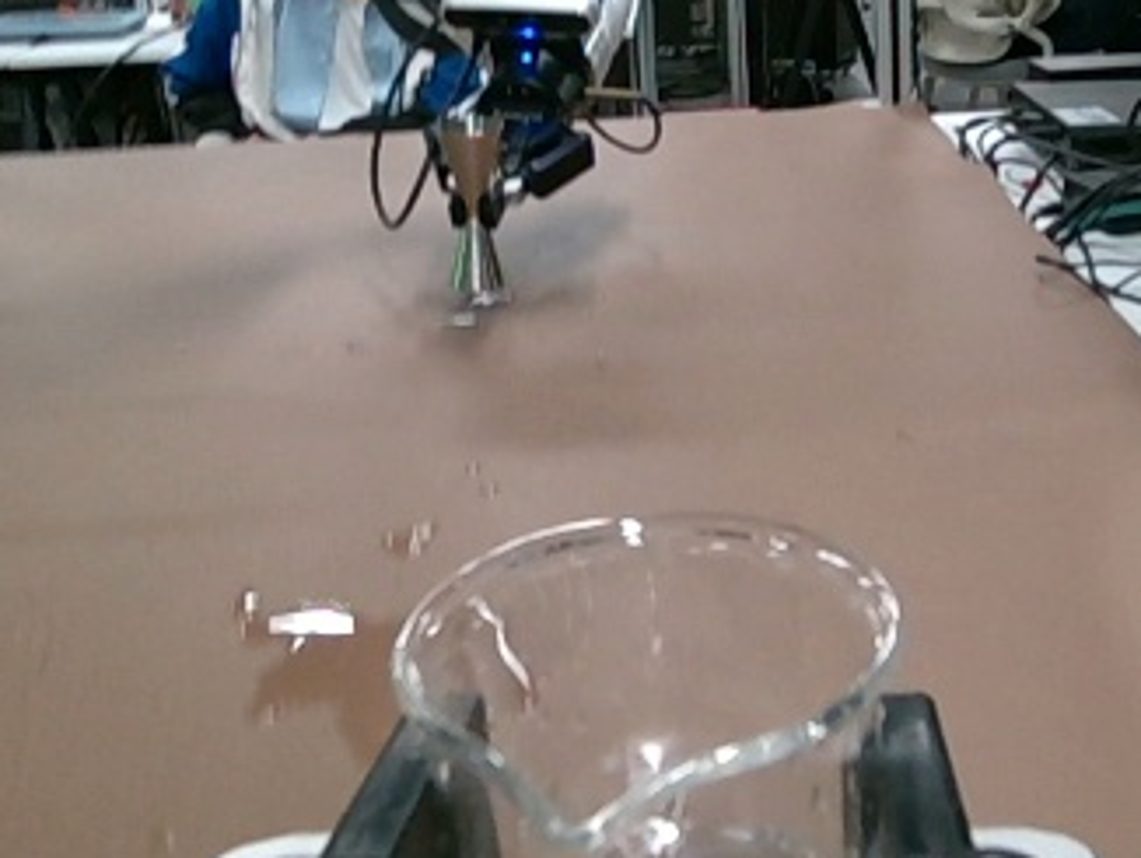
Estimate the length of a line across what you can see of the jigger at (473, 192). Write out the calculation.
True span ≈ 13.8 cm
Edges: (469, 113), (481, 305)
Span in pixels = √((481 − 469)² + (305 − 113)²) = 192 px
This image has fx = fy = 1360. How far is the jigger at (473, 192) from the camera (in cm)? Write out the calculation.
Depth = focal length × true span / span in pixels = 1360 × 13.8 / 192 = 97.8 cm
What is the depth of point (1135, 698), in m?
0.507
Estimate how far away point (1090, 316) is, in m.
0.908
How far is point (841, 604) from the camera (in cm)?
16.1
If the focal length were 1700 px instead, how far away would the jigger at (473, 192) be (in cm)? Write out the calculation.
Depth = focal length × true span / span in pixels = 1700 × 13.8 / 192 = 122.2 cm
